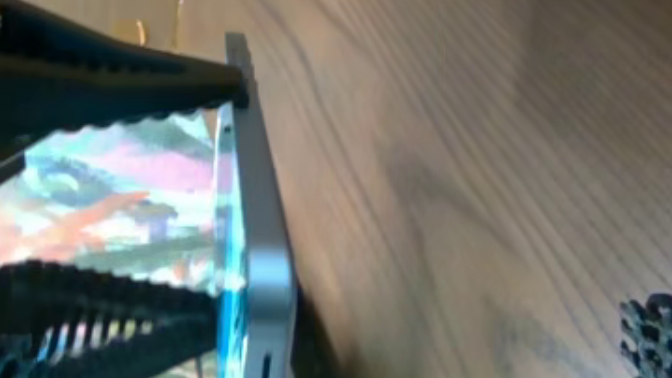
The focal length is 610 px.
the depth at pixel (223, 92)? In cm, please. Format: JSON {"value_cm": 14.2}
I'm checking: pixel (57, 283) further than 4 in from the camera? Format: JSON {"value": true}
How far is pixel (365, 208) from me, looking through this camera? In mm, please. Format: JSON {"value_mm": 369}
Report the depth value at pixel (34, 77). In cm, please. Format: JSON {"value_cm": 11.8}
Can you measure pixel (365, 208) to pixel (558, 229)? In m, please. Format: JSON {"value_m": 0.149}
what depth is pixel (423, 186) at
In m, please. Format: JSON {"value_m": 0.314}
